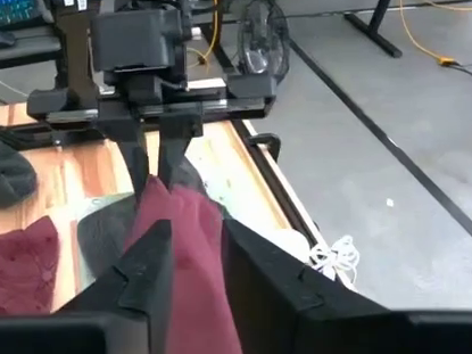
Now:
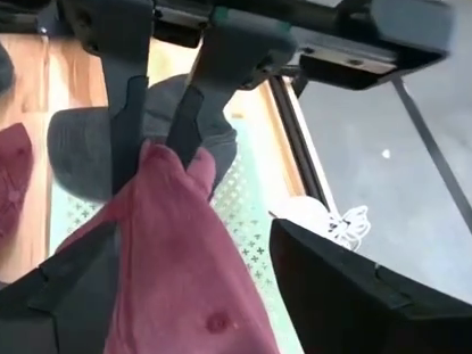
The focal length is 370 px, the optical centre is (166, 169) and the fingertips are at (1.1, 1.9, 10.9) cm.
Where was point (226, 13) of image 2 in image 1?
[170, 106]
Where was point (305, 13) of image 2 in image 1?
[207, 95]
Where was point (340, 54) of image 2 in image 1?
[235, 106]
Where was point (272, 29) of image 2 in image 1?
[193, 106]
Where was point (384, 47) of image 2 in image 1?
[251, 98]
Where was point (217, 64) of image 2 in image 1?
[169, 130]
